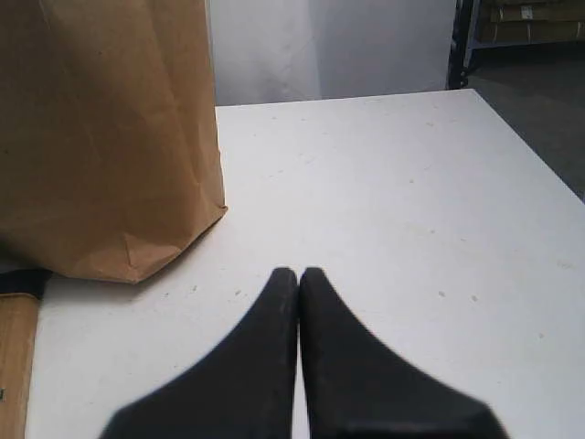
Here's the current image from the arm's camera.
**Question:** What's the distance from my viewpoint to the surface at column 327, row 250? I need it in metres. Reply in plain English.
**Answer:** The distance from the camera to the surface at column 327, row 250 is 0.402 meters.

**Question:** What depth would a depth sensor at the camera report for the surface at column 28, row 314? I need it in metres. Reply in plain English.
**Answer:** The picture puts the surface at column 28, row 314 at a depth of 0.337 meters.

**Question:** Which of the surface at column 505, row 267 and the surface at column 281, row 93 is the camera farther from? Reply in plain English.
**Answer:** When the surface at column 505, row 267 and the surface at column 281, row 93 are compared by camera distance, the farther is the surface at column 281, row 93.

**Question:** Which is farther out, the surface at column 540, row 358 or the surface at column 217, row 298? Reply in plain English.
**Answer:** Given the surface at column 540, row 358 and the surface at column 217, row 298, the farther one from the lens is the surface at column 217, row 298.

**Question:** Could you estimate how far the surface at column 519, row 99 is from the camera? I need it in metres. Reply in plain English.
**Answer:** Along the camera's viewing axis, the surface at column 519, row 99 is 2.376 meters out.

